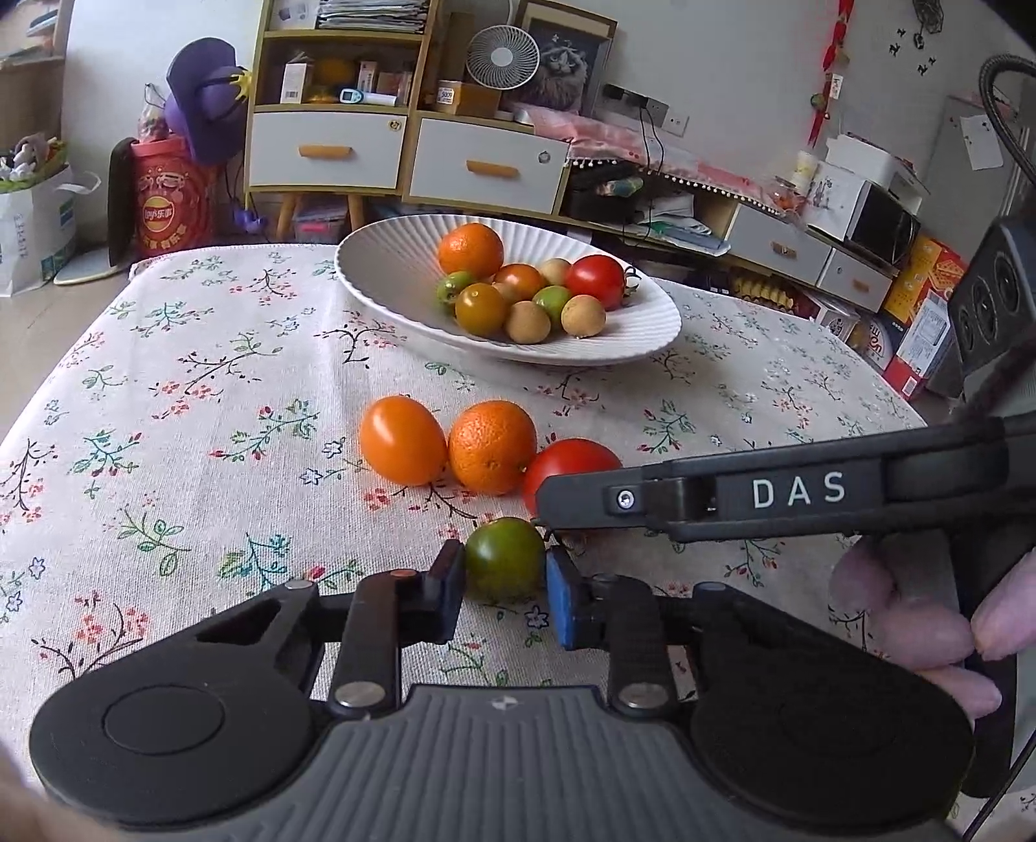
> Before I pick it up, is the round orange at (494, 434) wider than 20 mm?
yes
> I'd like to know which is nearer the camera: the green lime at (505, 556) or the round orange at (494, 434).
the green lime
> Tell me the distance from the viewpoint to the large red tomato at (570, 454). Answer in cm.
17.4 cm
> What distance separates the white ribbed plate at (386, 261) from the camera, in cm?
27.9 cm
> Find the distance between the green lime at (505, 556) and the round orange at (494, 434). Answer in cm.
5.1 cm
